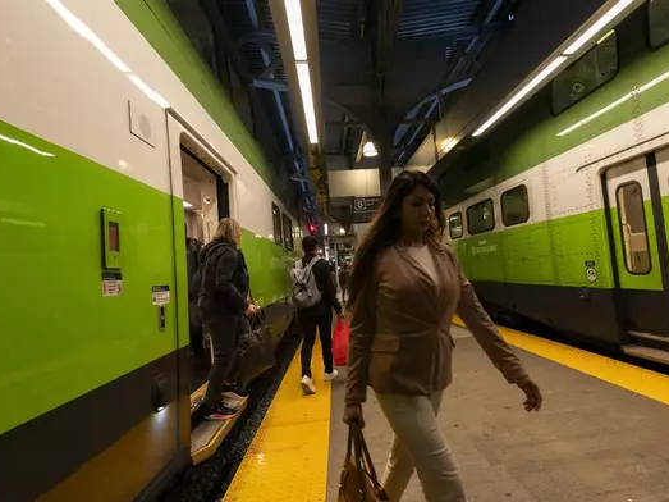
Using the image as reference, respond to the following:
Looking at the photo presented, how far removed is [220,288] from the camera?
3630 millimetres

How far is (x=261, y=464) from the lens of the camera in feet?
10.4

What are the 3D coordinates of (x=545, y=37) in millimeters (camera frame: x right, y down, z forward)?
(2375, -2394, 4992)

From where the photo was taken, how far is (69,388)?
1.72m

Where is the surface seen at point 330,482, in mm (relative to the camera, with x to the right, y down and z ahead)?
(-21, 1431, 2821)

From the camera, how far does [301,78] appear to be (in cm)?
497

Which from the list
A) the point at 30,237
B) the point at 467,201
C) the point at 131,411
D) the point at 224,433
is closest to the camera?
the point at 30,237

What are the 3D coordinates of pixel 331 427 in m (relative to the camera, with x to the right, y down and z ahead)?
(-0.02, 1.46, 3.78)

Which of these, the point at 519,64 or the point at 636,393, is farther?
the point at 519,64

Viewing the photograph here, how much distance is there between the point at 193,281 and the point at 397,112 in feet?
22.8

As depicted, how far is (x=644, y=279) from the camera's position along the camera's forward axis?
4.54 meters

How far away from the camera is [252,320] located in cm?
434

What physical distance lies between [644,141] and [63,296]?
4.88 m

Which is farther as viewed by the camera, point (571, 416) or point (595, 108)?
point (595, 108)

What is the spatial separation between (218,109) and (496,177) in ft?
16.5

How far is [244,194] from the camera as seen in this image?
4838 millimetres

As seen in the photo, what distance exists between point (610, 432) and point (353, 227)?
1904cm

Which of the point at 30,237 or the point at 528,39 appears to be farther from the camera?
the point at 528,39

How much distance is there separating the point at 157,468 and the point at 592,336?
195 inches

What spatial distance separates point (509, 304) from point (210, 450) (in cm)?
566

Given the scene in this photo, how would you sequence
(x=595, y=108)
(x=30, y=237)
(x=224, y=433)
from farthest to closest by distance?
(x=595, y=108) → (x=224, y=433) → (x=30, y=237)

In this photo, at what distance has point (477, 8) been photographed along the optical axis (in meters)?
7.84

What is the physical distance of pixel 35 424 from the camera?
60.8 inches
